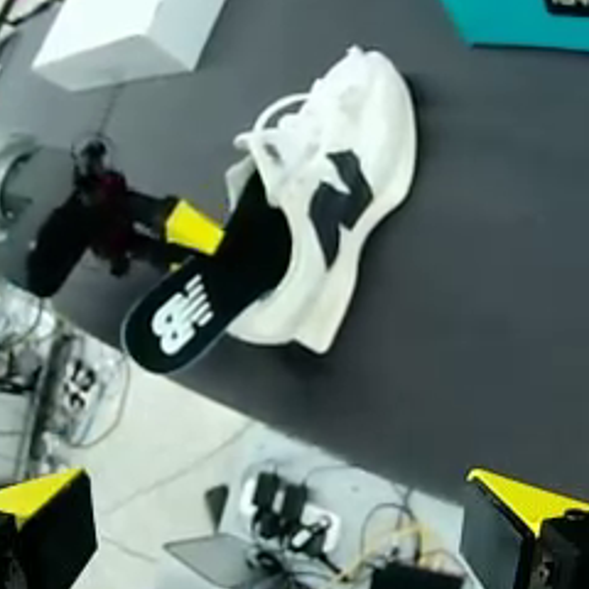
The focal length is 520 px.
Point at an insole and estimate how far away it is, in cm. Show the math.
Position in the image: (182, 317)
Edge pixels: (186, 260), (243, 311)
Apparent size = √((243 - 186)² + (311 - 260)²) = 76 px
Actual size ≈ 5.5 cm
Distance from the camera = focal length × actual size / apparent size = 520 × 5.5 / 76 = 37.6 cm
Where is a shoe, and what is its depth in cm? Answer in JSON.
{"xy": [334, 148], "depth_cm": 42.2}
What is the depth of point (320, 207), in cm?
40.4
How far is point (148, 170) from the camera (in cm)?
68.2
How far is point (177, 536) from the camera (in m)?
1.50
